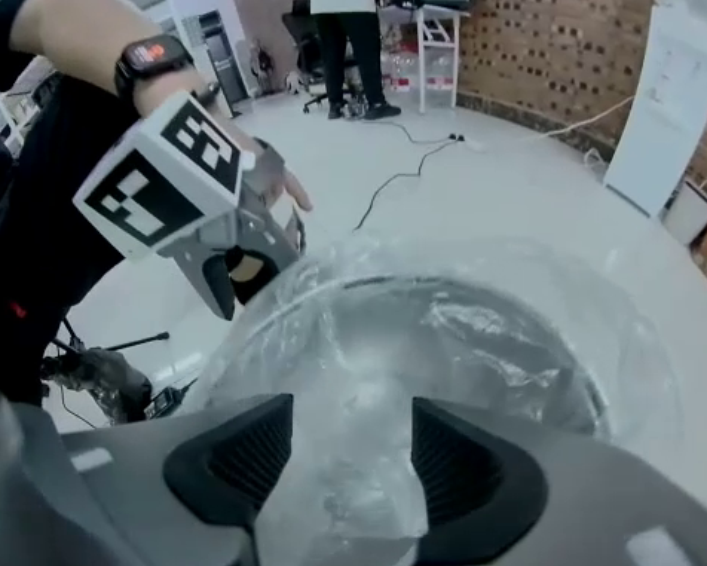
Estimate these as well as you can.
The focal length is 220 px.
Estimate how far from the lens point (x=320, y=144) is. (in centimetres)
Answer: 116 centimetres.
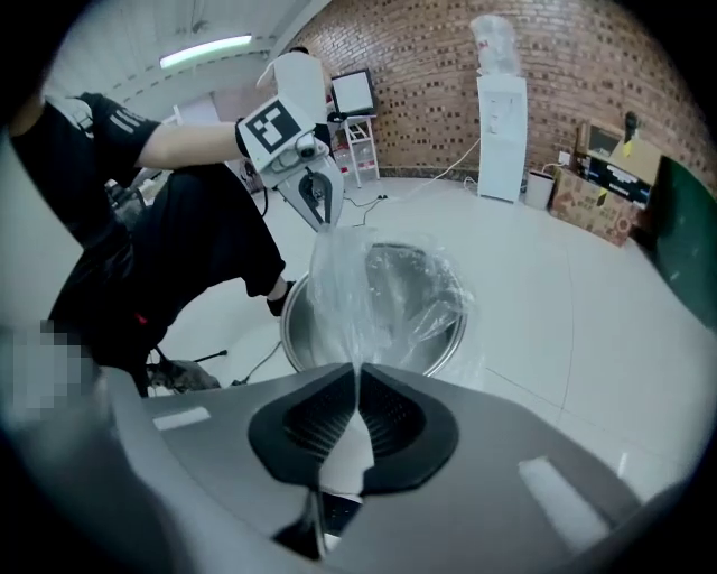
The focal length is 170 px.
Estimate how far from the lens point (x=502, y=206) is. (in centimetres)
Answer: 87 centimetres.
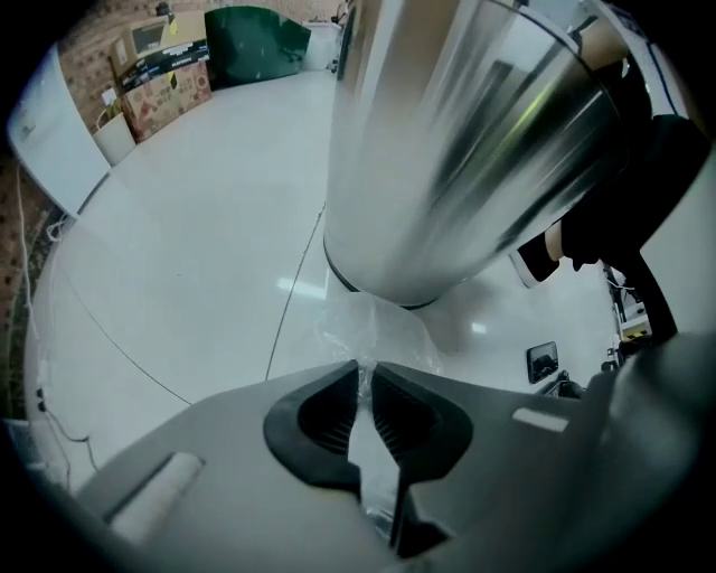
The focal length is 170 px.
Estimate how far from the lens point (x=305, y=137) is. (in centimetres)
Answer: 34 centimetres.
